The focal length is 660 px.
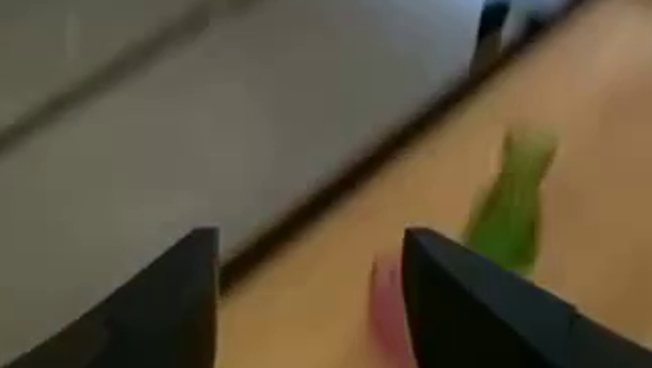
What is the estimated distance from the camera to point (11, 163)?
5.767 ft

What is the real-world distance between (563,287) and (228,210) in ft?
3.79

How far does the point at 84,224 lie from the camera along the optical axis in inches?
63.76

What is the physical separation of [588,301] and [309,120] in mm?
1298

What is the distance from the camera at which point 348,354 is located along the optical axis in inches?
20.32

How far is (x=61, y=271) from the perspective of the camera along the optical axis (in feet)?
5.06

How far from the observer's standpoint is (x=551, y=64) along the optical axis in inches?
27.28

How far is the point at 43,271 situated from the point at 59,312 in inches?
5.00

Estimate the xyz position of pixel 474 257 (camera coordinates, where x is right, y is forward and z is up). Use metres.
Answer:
(0.021, 0.097, -0.010)

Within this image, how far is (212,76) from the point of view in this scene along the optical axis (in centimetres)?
191.6

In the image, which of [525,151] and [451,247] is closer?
[451,247]

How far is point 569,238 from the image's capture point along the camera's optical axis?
57.2 cm

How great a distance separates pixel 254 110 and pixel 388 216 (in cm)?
127.8

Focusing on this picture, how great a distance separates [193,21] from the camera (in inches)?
81.64

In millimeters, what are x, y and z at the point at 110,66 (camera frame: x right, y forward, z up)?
(-673, 1971, 367)

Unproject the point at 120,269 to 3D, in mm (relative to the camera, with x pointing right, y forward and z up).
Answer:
(-490, 1537, -203)

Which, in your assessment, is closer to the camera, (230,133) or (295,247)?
(295,247)

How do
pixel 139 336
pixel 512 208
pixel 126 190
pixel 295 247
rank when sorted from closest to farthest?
pixel 139 336, pixel 512 208, pixel 295 247, pixel 126 190

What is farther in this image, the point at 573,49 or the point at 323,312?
the point at 573,49

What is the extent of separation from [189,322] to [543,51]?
68.9 centimetres

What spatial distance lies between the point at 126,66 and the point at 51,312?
0.82 meters

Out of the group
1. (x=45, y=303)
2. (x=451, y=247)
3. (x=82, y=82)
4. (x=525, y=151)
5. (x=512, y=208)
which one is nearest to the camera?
(x=451, y=247)

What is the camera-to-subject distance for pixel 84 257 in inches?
61.51
